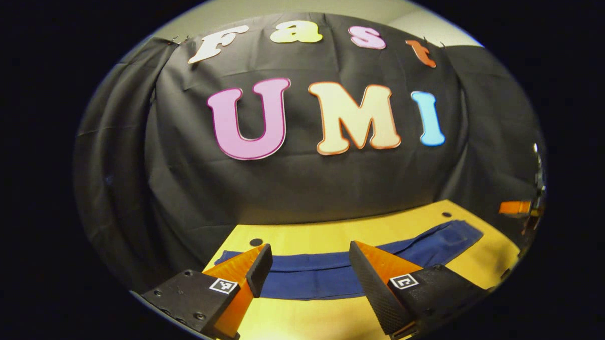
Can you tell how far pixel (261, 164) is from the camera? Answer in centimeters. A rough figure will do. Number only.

45

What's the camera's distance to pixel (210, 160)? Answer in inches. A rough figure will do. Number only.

17

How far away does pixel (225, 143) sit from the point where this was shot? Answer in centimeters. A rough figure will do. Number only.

42

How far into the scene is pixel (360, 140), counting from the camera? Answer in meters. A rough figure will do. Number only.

0.43

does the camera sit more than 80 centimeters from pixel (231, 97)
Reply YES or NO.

NO.

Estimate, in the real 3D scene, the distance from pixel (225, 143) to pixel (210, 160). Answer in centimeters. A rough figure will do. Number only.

9

